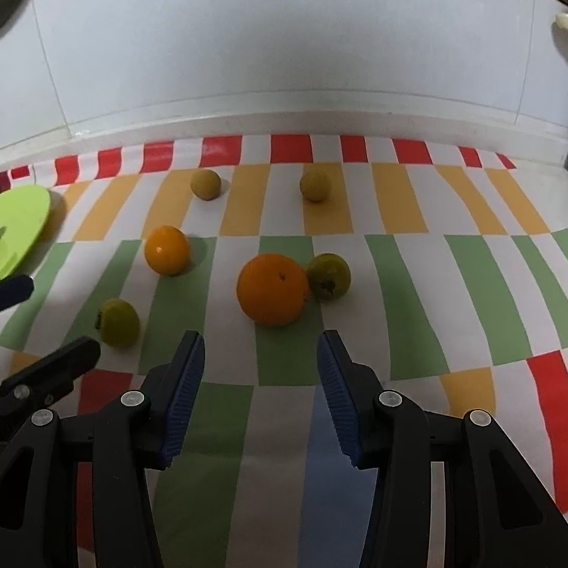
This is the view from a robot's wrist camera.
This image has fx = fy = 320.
In reality, the large orange seen at 272,288 is 3.8 cm wide.
For the striped cloth seen at 487,259 versus the large orange seen at 272,288, the deeper object is the striped cloth.
